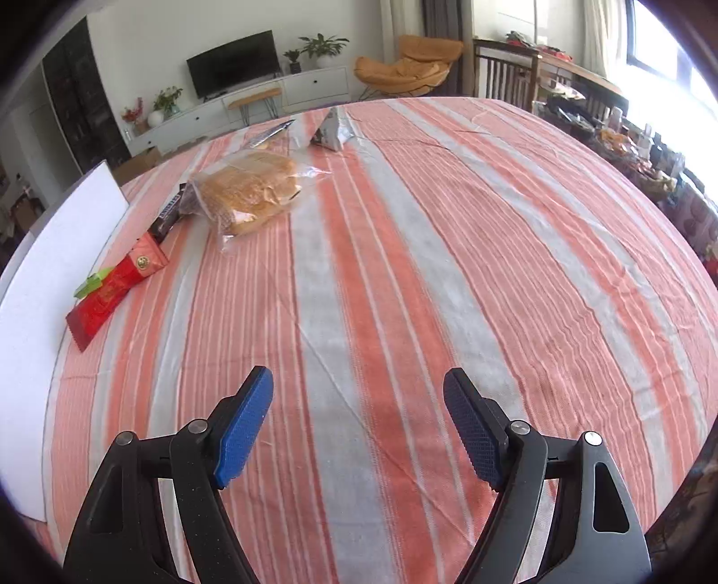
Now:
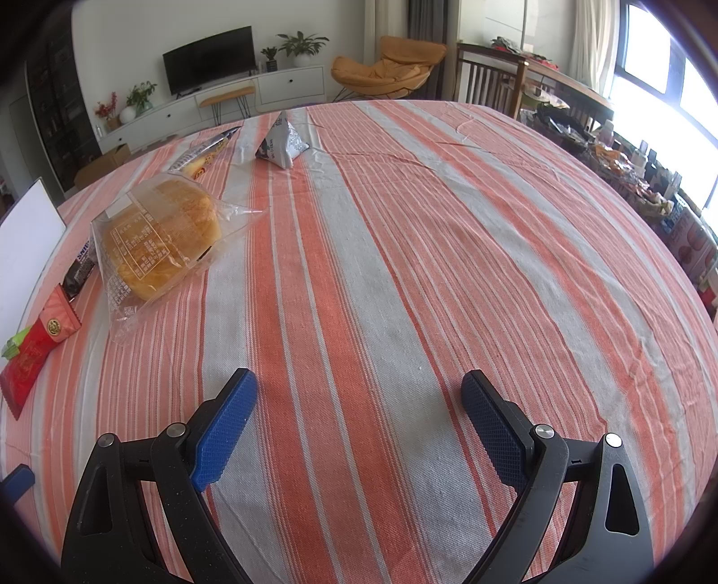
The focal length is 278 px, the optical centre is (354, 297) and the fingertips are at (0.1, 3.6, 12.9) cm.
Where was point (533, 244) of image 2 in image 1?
[528, 197]
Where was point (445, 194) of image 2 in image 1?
[461, 166]
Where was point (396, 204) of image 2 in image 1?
[424, 172]
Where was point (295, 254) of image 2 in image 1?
[356, 201]
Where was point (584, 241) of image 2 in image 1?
[574, 198]
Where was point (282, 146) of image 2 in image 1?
[334, 133]
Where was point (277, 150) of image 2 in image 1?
[330, 137]
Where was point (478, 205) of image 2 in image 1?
[485, 172]
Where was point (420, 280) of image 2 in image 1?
[444, 215]
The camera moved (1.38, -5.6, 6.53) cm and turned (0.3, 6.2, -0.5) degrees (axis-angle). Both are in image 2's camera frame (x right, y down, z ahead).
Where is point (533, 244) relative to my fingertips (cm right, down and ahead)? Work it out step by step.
Same point in image 1: (528, 197)
Lens distortion: too large to triangulate
Depth: about 17.3 cm
Right of the camera: about 13.4 cm
Down from the camera: about -4.0 cm
From the fingertips = (right, down, depth) - fingertips = (13.4, -4.0, 17.3) - (0.1, 3.6, 12.9) = (13.3, -7.6, 4.4) cm
If I closed now, would that point be between the fingertips? no
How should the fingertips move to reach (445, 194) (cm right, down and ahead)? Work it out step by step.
Same point in image 1: (461, 166)
Lens distortion: too large to triangulate
Depth: about 20.8 cm
Right of the camera: about 7.5 cm
Down from the camera: about -8.4 cm
From the fingertips = (right, down, depth) - fingertips = (7.5, -8.4, 20.8) - (0.1, 3.6, 12.9) = (7.4, -12.0, 7.9) cm
If I closed now, would that point be between the fingertips? no
